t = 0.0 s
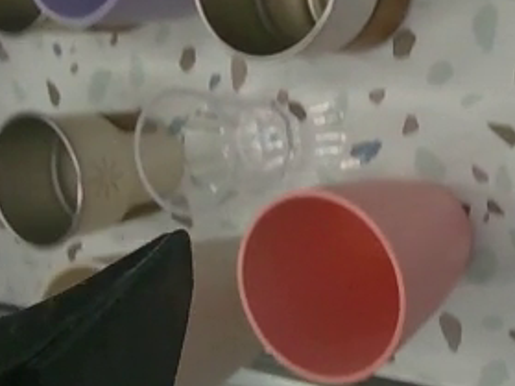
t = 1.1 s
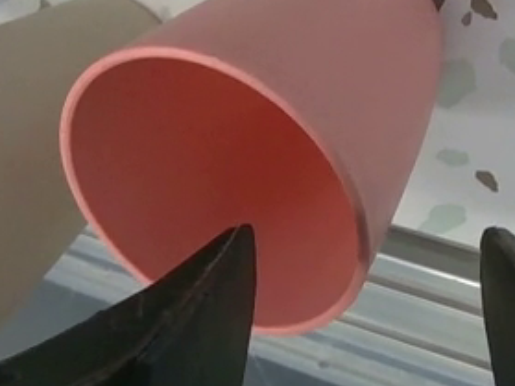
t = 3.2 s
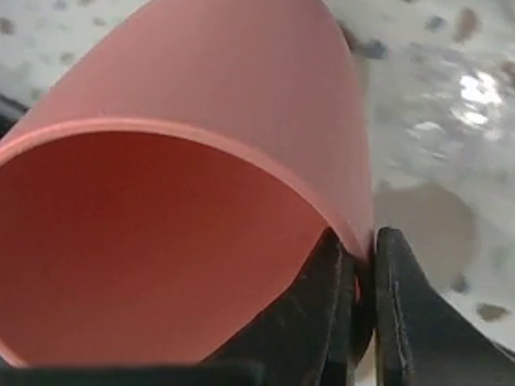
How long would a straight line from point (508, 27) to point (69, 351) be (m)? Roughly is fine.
about 0.30 meters

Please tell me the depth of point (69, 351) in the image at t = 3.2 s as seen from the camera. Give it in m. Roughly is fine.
about 0.16 meters

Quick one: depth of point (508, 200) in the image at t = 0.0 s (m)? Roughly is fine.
about 0.34 meters

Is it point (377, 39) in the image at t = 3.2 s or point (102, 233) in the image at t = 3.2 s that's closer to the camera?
point (102, 233) in the image at t = 3.2 s

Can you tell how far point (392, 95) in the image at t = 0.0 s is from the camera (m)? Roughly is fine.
about 0.37 meters

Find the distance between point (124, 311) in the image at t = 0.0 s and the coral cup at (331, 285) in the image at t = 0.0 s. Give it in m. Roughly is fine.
about 0.24 meters

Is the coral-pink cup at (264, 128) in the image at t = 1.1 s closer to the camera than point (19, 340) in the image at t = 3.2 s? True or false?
false

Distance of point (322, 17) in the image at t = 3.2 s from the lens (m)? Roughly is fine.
about 0.19 meters

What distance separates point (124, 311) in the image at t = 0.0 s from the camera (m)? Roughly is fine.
about 0.11 meters

